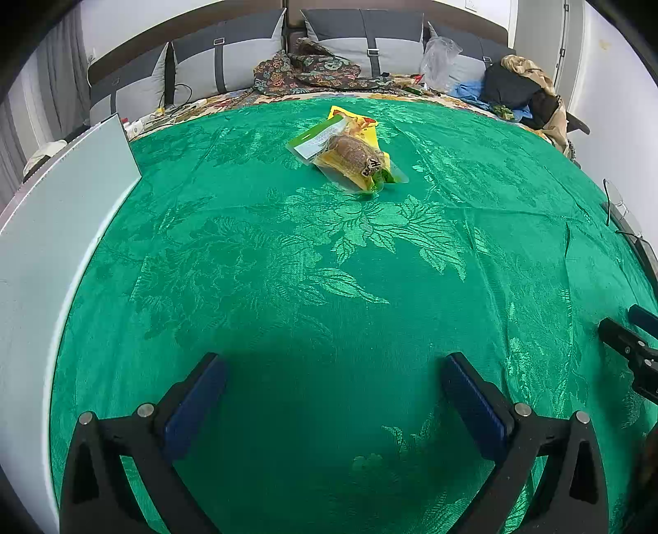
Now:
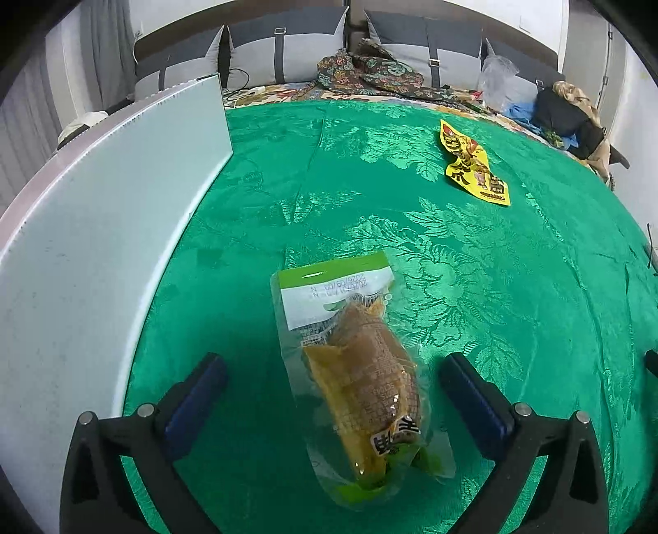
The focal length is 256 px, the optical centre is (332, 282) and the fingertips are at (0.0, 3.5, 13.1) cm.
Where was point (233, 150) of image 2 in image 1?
[141, 175]
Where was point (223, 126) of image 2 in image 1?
[129, 158]
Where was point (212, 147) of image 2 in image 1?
[117, 179]
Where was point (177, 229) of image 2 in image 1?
[88, 253]
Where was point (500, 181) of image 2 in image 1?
[383, 152]
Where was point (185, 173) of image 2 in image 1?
[91, 208]
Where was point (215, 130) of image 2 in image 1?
[118, 165]
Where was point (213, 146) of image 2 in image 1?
[118, 178]
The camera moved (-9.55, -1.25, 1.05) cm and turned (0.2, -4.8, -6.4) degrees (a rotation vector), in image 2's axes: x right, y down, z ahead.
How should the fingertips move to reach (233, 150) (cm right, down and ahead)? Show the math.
In image 1: (141, 175)
Lens distortion: too large to triangulate
Estimated depth ≈ 25.2 cm
Right of the camera ≈ -11.5 cm
Down from the camera ≈ -15.3 cm
From the fingertips = (right, down, depth) − fingertips = (-11.5, -15.3, 25.2) − (0.0, 3.5, 13.1) = (-11.5, -18.8, 12.1) cm
Would closing now pinch that exact spot? no
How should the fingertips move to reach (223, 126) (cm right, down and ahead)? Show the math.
In image 1: (129, 158)
Lens distortion: too large to triangulate
Estimated depth ≈ 21.1 cm
Right of the camera ≈ -11.2 cm
Down from the camera ≈ -16.2 cm
From the fingertips = (right, down, depth) − fingertips = (-11.2, -16.2, 21.1) − (0.0, 3.5, 13.1) = (-11.2, -19.7, 8.0) cm
Would closing now pinch that exact spot? no
